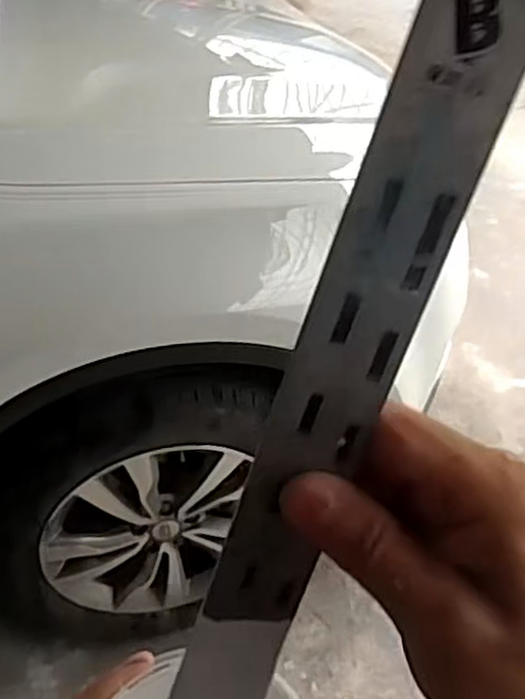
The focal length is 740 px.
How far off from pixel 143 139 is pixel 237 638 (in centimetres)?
106.9

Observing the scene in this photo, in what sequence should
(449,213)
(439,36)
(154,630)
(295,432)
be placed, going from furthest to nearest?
(154,630) → (295,432) → (449,213) → (439,36)

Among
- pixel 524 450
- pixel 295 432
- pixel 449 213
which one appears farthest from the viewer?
pixel 524 450

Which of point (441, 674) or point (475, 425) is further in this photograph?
point (475, 425)

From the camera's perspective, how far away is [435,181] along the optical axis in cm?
18.6

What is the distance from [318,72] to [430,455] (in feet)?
3.886

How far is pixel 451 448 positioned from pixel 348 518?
3.5cm

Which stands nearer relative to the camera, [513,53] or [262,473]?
[513,53]

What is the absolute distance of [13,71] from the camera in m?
1.203

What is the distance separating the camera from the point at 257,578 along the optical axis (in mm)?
232

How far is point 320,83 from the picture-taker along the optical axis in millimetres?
1278

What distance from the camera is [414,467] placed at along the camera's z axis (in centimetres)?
21.2

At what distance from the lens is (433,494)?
21.2cm

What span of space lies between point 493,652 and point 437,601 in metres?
0.020

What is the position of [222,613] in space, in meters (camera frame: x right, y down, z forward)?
(-0.013, 0.084, 0.236)

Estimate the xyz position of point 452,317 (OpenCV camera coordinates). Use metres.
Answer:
(0.413, -0.071, 1.613)

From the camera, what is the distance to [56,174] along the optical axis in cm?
113.9

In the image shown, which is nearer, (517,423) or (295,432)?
(295,432)

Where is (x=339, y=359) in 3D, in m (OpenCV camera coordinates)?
(0.021, 0.003, 0.203)

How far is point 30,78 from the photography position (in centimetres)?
117.9

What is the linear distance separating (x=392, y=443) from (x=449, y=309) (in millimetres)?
1451

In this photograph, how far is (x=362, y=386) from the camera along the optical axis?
0.684 feet

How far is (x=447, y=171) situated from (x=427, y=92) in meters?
0.020
